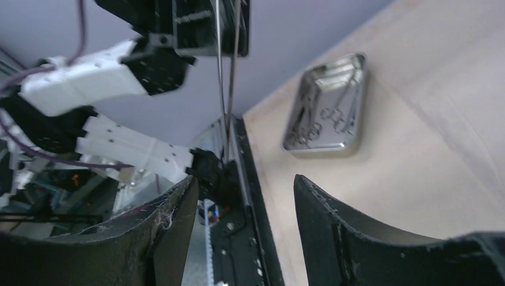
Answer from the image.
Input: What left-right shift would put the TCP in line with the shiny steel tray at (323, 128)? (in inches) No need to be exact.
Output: Right: 6 inches
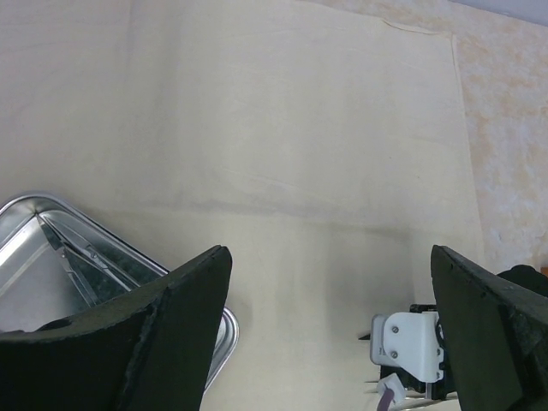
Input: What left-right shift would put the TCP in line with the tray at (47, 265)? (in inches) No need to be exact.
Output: Left: 11 inches
